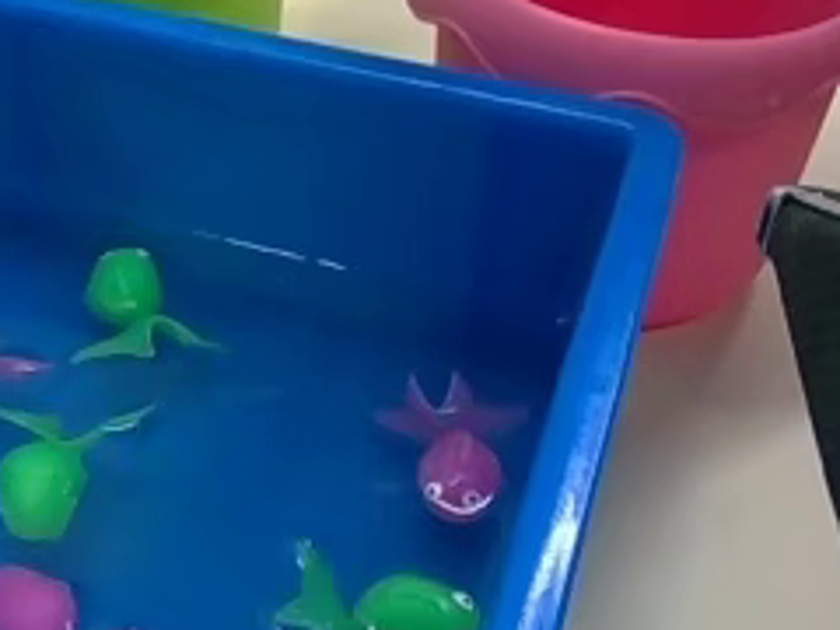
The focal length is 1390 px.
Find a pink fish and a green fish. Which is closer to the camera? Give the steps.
Pink fish: pixel (463, 481), depth ≈ 28.7 cm
Green fish: pixel (414, 621), depth ≈ 25.7 cm
Compare the depths: 25.7 < 28.7
Closer to the camera: green fish
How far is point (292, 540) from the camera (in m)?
0.280
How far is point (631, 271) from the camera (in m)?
0.250
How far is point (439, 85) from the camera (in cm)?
29.1
